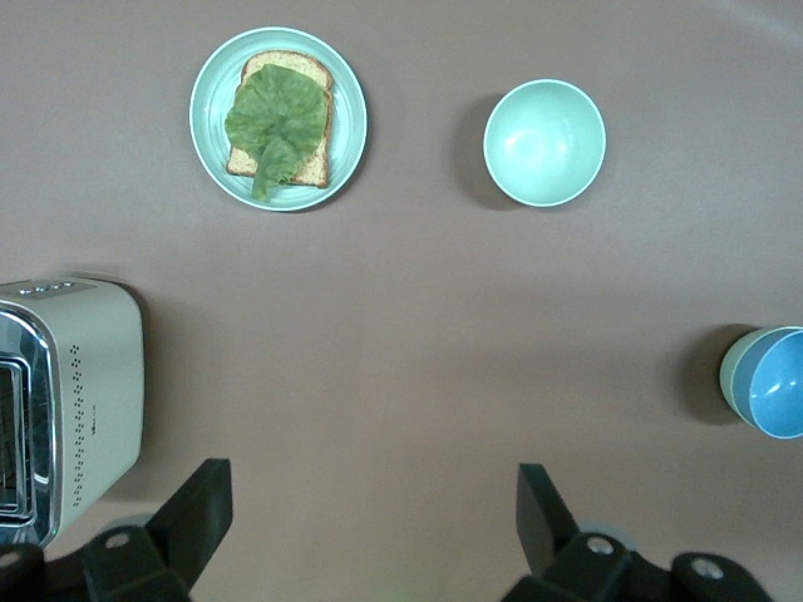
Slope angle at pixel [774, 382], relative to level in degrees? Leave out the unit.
14
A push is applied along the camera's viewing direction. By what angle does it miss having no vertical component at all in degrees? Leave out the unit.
81
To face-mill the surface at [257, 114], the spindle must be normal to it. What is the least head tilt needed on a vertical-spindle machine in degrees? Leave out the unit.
1
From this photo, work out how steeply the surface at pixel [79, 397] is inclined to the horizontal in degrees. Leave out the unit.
89
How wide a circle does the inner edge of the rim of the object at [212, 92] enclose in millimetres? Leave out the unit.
191
